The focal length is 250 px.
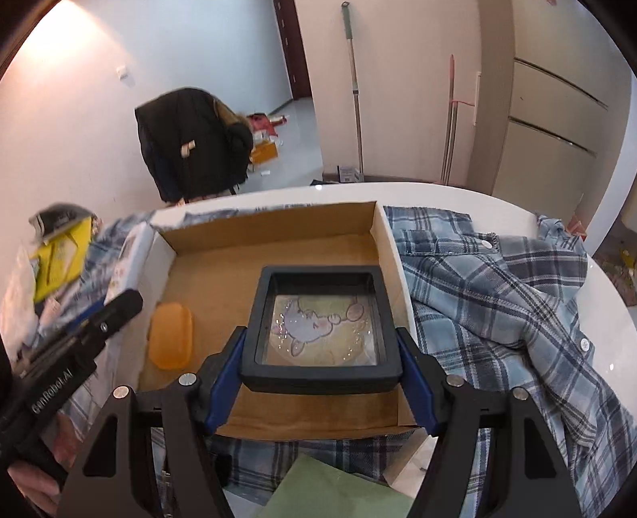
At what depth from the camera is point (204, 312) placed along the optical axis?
0.21 meters

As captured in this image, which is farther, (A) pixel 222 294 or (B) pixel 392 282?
(A) pixel 222 294

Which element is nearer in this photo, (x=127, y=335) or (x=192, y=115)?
(x=127, y=335)

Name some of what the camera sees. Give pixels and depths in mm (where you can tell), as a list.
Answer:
- white table (500, 199)
- plaid shirt (500, 295): 153 mm
- open cardboard box (279, 227): 236 mm
- orange soap-like block (172, 334): 176 mm

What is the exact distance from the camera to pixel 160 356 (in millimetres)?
165

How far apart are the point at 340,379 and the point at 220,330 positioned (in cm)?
14.5

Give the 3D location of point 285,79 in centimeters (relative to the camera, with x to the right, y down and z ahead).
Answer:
(-52.9, -287.5, 316.2)

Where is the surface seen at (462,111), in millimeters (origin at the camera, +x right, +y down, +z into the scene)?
(781, -804, 994)

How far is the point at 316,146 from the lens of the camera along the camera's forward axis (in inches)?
83.82

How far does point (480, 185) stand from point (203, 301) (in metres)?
1.32

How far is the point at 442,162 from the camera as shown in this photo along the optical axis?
125.6 centimetres

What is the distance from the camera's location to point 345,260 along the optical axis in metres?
0.22

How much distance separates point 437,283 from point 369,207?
3.53 inches

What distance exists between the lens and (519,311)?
0.14 metres

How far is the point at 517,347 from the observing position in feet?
0.44

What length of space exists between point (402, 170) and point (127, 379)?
1.56 m

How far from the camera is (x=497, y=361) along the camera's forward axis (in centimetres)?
13.3

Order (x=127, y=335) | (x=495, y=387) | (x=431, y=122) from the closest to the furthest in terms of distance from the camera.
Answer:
(x=495, y=387) < (x=127, y=335) < (x=431, y=122)
